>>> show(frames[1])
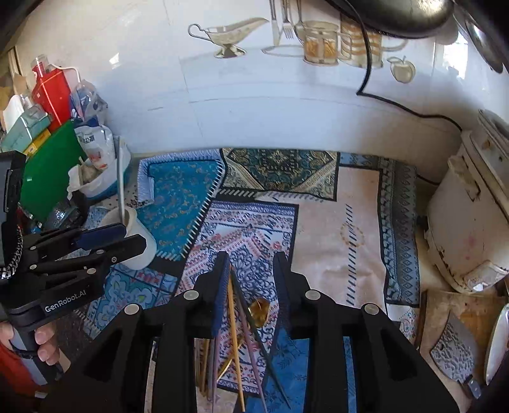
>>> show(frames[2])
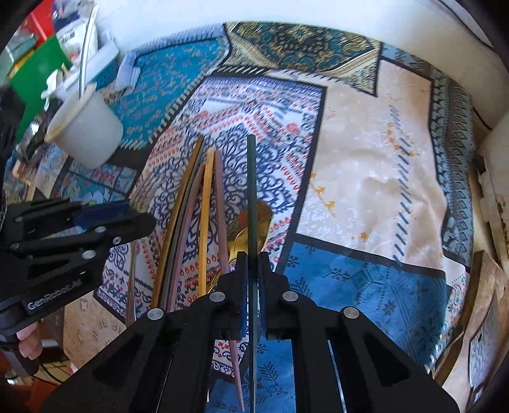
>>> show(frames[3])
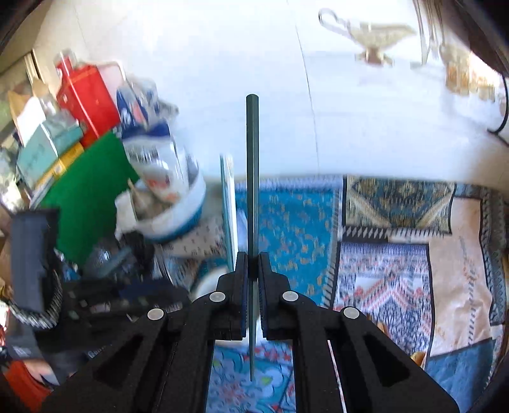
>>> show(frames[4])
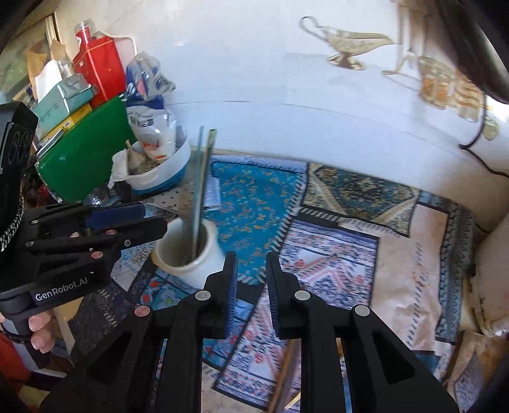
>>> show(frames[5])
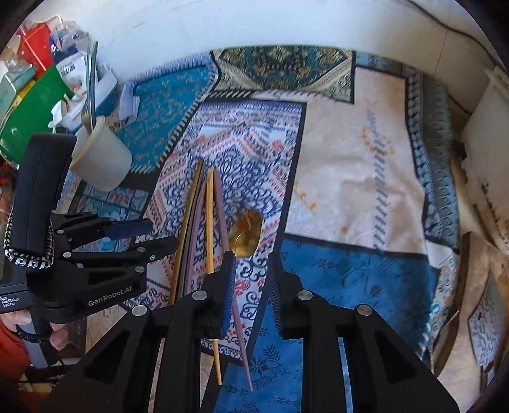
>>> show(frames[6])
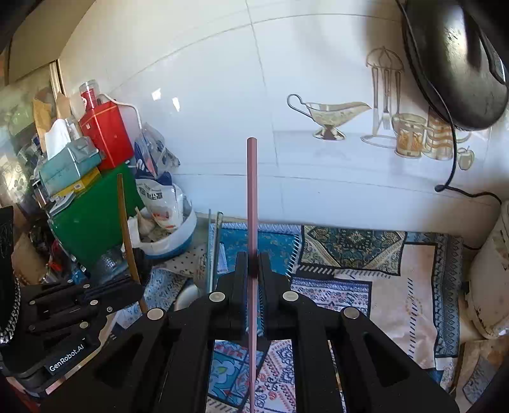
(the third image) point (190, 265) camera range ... 14 in
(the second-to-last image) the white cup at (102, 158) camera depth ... 8 in
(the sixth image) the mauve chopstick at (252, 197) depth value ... 5 in
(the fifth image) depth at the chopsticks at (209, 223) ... 8 in
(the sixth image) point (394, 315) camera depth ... 10 in
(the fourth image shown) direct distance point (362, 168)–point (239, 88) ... 11 in
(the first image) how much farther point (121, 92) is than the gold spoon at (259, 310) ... 3 in
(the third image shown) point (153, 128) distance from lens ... 9 in
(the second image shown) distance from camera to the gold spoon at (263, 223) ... 6 in
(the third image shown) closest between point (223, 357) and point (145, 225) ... point (223, 357)
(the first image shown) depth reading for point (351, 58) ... 8 in
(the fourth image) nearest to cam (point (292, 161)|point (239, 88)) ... point (239, 88)
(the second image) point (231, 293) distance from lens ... 3 in
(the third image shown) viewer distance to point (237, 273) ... 4 in
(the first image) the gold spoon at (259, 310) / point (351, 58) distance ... 16 in
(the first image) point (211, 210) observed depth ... 15 in
